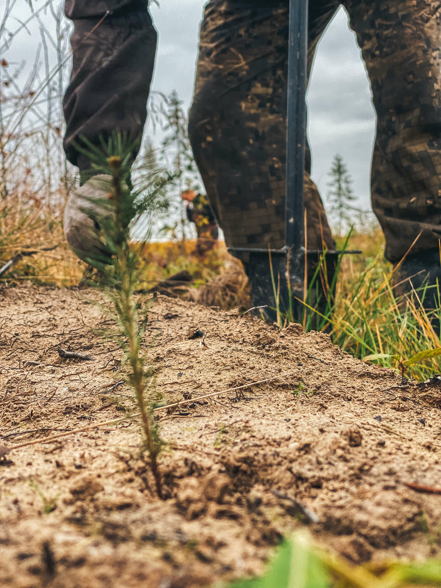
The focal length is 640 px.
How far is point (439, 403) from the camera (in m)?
0.58
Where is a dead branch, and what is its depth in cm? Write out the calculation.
Location: (74, 355)
Endpoints: (57, 351), (94, 359)
Size in pixels = √((94 - 57)² + (359 - 351)²) = 38 px
Real size ≈ 4.0 cm
Depth = focal length · real size / size in pixels = 640 · 4.0 / 38 = 67.4 cm
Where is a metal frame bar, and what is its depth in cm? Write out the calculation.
Location: (302, 250)
Endpoints: (227, 249), (361, 251)
Size in pixels = √((361 - 227)² + (251 - 249)²) = 134 px
Real size ≈ 18.4 cm
Depth = focal length · real size / size in pixels = 640 · 18.4 / 134 = 87.9 cm
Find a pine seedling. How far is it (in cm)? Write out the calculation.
Location: (127, 270)
Endpoints: (112, 137), (159, 496)
Size in pixels = √((159 - 112)² + (496 - 137)²) = 362 px
Real size ≈ 24.2 cm
Depth = focal length · real size / size in pixels = 640 · 24.2 / 362 = 42.8 cm
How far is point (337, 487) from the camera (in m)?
0.44
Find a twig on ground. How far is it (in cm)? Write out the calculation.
Location: (297, 505)
Endpoints: (272, 488), (318, 521)
Size in pixels = √((318 - 272)² + (521 - 488)²) = 57 px
Real size ≈ 3.6 cm
Depth = focal length · real size / size in pixels = 640 · 3.6 / 57 = 40.4 cm
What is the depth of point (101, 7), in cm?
84.6
